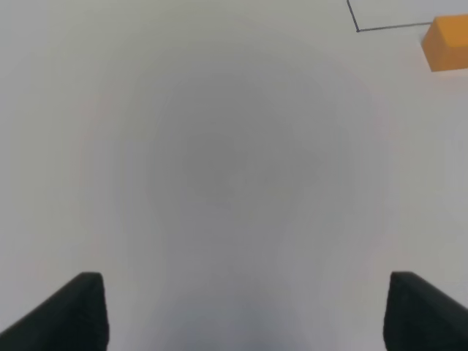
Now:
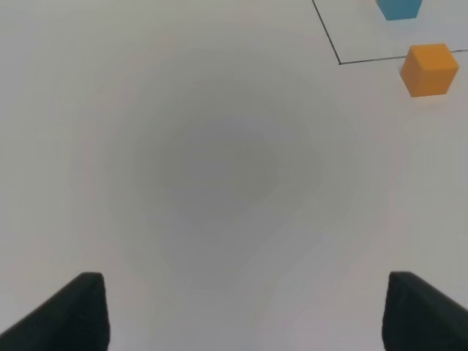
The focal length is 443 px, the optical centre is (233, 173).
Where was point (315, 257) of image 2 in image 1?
[326, 253]
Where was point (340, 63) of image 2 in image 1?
[358, 30]
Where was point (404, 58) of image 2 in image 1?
[427, 26]
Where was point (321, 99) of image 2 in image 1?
[336, 74]
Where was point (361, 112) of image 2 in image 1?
[378, 90]
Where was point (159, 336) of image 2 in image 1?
[175, 332]
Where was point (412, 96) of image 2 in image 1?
[432, 70]
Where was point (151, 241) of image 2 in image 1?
[163, 235]
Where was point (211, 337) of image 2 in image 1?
[225, 334]
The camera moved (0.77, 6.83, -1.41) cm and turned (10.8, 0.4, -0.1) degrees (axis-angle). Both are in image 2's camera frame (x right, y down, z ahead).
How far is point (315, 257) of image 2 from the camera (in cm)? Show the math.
In image 1: (326, 253)
Lens distortion: small
Without the rotation = (326, 253) rotated by (-10.8, -0.4, 0.1) degrees = (328, 343)
Disparity in y = 343 - 257 = 86 px
Pixels from centre = 343 - 173 = 170 px
Depth = (focal length * move down - pixels from centre * move ahead) / disparity = (443 * 6.83 - 170 * (-1.41)) / 86 = (3025.69 - (-239.7)) / 86 = 3265.39 / 86 = 38.0 cm
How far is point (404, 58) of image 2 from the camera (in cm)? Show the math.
In image 1: (427, 26)
Lens distortion: small
Without the rotation = (427, 26) rotated by (-10.8, -0.4, 0.1) degrees = (415, 115)
Disparity in y = 115 - 58 = 57 px
Pixels from centre = 115 - 173 = -58 px
Depth = (focal length * move down - pixels from centre * move ahead) / disparity = (443 * 6.83 - (-58) * (-1.41)) / 57 = (3025.69 - 81.78) / 57 = 2943.91 / 57 = 51.6 cm
